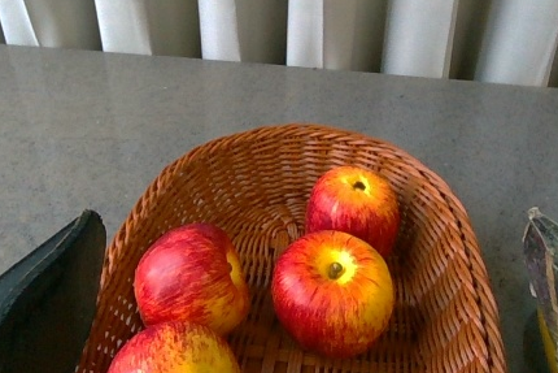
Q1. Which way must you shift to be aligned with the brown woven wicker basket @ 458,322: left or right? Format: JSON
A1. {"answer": "right"}

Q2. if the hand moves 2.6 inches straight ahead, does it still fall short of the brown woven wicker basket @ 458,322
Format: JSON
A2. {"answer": true}

